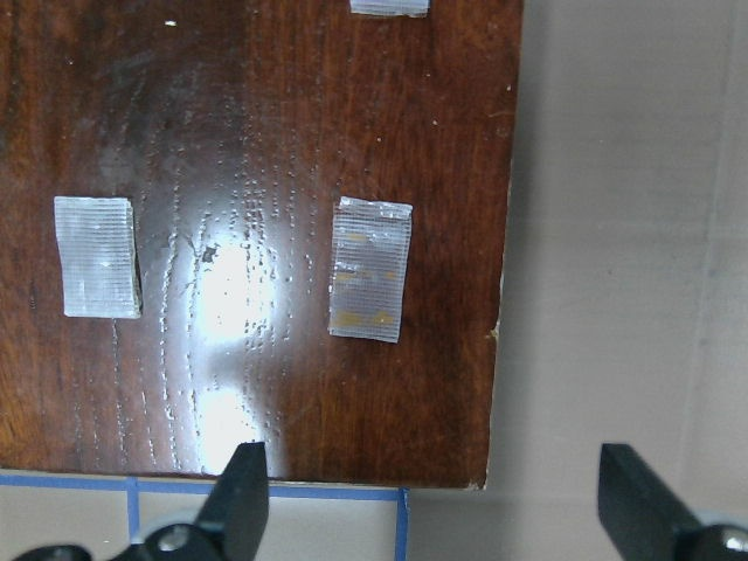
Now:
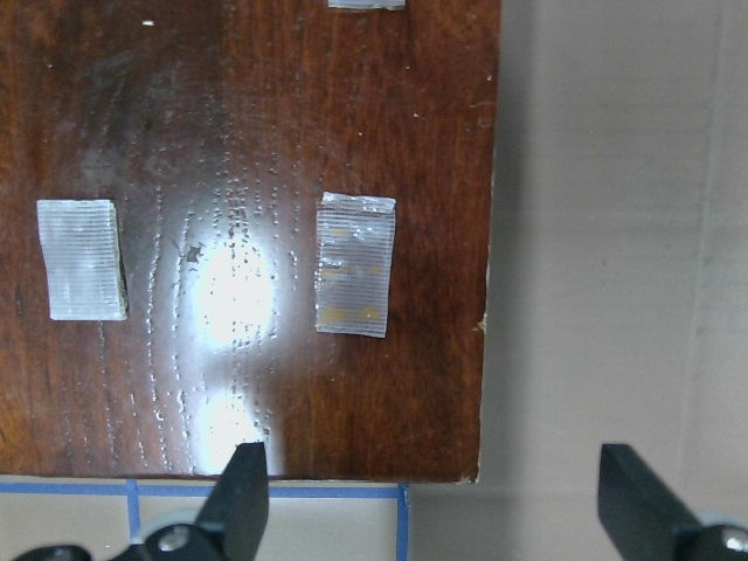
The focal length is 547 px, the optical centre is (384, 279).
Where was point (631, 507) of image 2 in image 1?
on the gripper
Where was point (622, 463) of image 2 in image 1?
on the gripper
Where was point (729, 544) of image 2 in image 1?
on the gripper
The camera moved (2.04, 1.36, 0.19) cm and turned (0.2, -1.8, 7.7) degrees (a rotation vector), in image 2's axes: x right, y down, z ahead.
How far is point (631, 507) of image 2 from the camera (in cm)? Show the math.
In image 1: it moves with the camera, so can't triangulate
Depth by eye ≈ 12.2 cm
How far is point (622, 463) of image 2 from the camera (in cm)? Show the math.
In image 1: it moves with the camera, so can't triangulate
Depth by eye ≈ 12.9 cm
